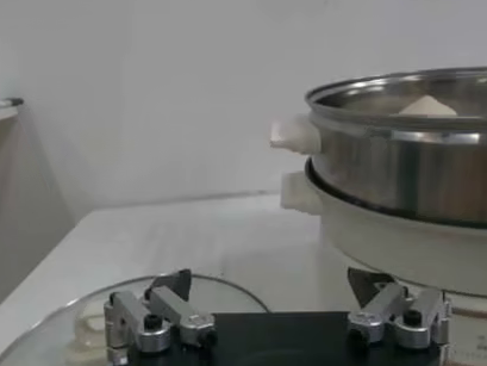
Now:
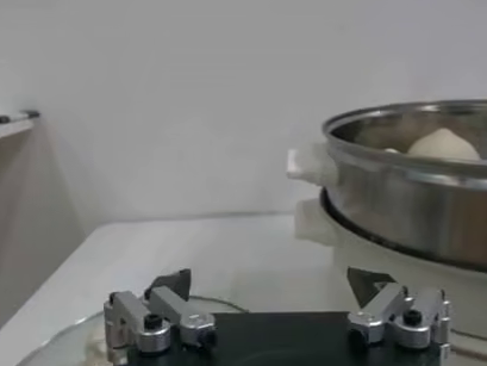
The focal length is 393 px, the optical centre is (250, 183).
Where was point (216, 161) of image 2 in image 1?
[203, 142]
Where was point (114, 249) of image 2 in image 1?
[104, 233]
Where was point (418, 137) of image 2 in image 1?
[403, 107]
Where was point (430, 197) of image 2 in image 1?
[413, 156]
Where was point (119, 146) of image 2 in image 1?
[105, 130]
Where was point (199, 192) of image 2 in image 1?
[187, 174]
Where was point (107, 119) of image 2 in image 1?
[91, 103]
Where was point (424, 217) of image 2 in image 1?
[407, 176]
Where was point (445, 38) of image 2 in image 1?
[429, 10]
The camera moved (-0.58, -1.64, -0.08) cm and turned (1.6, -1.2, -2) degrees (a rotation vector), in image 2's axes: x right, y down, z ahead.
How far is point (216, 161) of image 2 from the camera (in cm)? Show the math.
In image 1: (203, 142)
Lens distortion: small
Without the rotation = (203, 142) rotated by (-1.6, 1.2, 2) degrees = (213, 152)
Parallax in y = 152 − 161 = -9 px, too small to triangulate
Estimated depth ≈ 71.6 cm
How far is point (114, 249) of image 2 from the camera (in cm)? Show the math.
In image 1: (104, 233)
Lens distortion: small
Without the rotation = (104, 233) rotated by (-1.6, 1.2, 2) degrees = (111, 239)
Parallax in y = 239 − 249 = -10 px
Pixels from centre = 239 − 183 = 56 px
Depth = (focal length × move down − pixels from centre × move ahead) / parallax = (393 × (-1.64) − 56 × (-0.08)) / (-10) = (-644.52 − (-4.48)) / (-10) = -640.04 / (-10) = 64.0 cm
